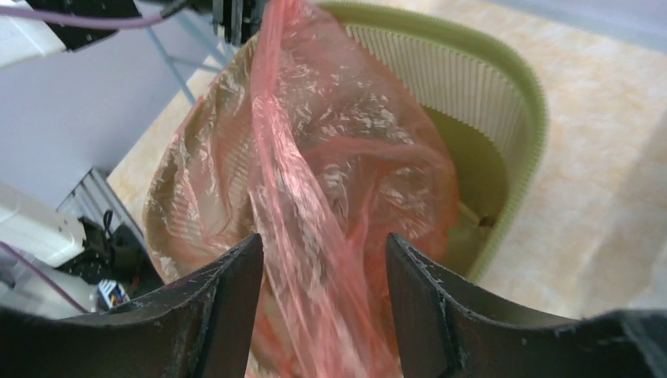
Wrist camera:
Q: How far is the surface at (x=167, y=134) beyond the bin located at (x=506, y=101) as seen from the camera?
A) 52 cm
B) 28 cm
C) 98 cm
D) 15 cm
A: A
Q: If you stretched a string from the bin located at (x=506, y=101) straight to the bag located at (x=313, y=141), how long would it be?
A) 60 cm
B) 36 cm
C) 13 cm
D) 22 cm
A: C
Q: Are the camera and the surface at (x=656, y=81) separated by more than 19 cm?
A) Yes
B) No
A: A
